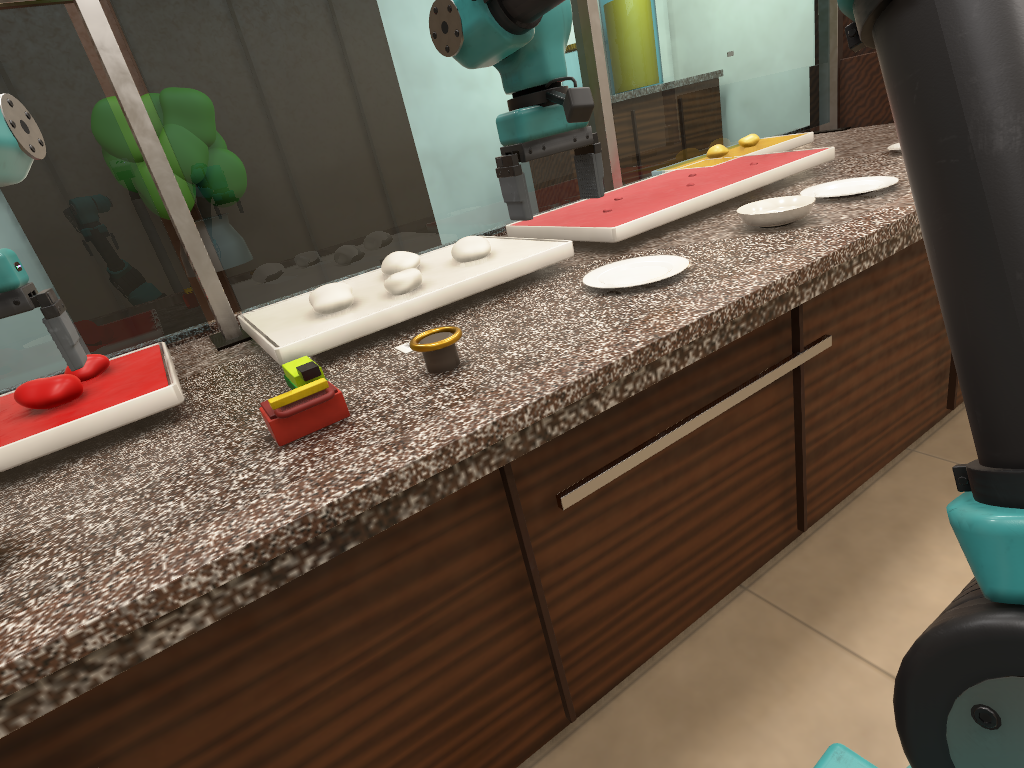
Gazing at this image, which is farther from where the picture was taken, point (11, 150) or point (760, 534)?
point (760, 534)

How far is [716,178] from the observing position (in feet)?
6.845

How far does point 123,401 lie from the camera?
1180mm

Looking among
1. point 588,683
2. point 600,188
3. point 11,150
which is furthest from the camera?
point 588,683

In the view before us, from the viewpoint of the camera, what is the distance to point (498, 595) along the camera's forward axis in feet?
3.890

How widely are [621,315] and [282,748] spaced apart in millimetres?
1014

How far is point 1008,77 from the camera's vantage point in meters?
0.259

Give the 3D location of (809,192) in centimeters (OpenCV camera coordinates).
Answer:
(93.2, -60.0, 183.2)

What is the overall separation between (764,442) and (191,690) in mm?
1386

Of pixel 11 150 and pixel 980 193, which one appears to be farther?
pixel 11 150

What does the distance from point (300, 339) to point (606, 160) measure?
161.2cm

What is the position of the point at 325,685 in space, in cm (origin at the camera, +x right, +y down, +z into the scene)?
(-32.5, 52.5, 101.8)

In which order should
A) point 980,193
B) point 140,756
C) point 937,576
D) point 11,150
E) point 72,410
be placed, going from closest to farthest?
point 980,193 → point 11,150 → point 140,756 → point 72,410 → point 937,576

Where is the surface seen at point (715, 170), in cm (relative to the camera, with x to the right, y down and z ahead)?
(78.9, -82.8, 226.8)

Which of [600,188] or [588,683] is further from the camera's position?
[588,683]

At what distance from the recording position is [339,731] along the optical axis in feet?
3.463

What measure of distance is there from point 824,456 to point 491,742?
1235 millimetres

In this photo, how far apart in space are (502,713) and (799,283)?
3.586 feet

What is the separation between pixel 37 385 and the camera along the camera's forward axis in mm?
1228

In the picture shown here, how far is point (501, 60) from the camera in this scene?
0.623 m

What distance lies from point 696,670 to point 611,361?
967 mm

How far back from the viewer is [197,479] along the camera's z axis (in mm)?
957

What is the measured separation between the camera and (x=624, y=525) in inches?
52.90
